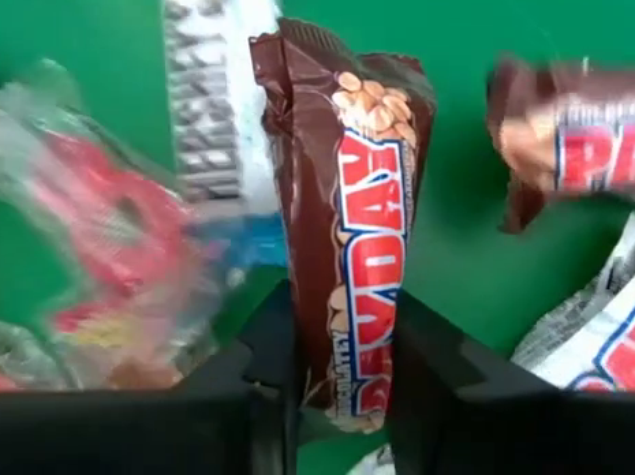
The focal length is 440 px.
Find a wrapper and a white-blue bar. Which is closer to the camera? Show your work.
Wrapper: pixel (343, 359), depth ≈ 8.1 cm
White-blue bar: pixel (209, 93), depth ≈ 10.7 cm
Comparison: 8.1 < 10.7
Closer: wrapper
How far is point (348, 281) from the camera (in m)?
0.077
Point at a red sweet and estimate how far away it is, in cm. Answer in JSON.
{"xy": [105, 229], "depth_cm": 10.0}
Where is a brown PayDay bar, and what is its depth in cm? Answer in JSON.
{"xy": [351, 189], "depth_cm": 7.5}
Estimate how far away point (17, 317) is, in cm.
10.7
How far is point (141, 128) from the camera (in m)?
0.111
